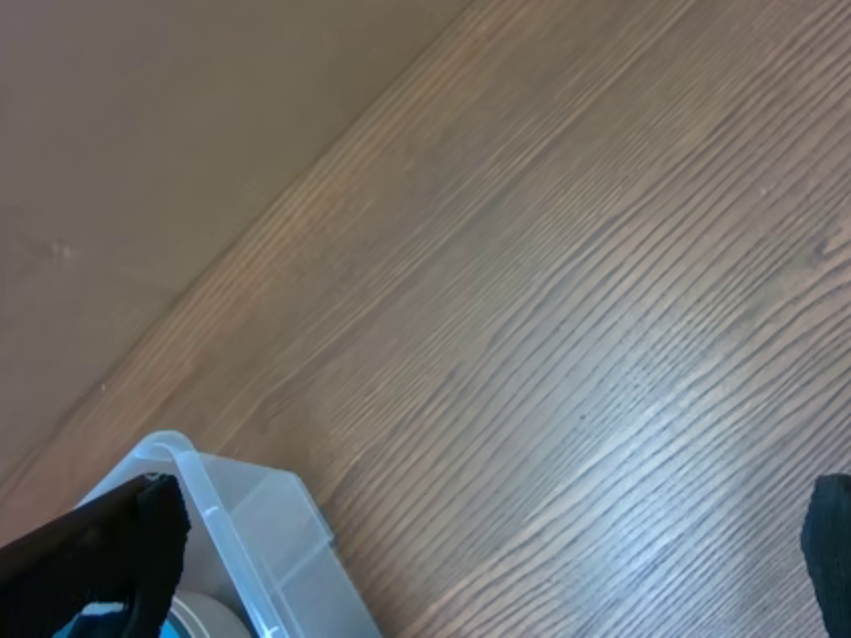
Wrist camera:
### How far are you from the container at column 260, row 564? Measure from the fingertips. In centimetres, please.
34.6 centimetres

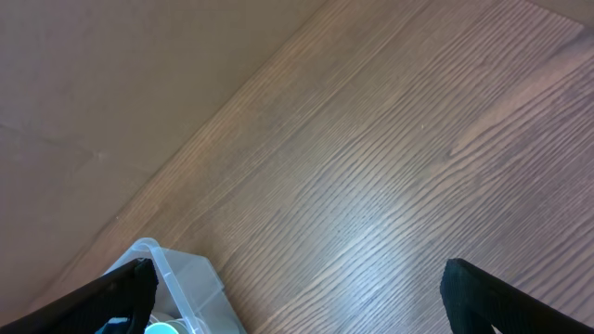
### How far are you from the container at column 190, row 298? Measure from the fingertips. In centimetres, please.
35.0 centimetres

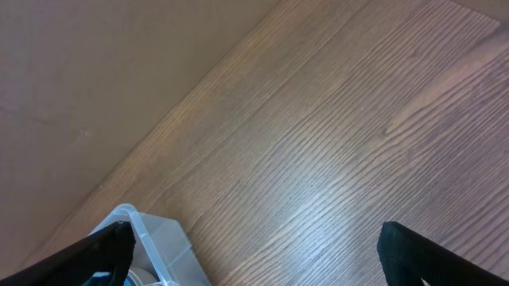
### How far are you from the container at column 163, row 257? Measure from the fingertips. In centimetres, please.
34.6 centimetres

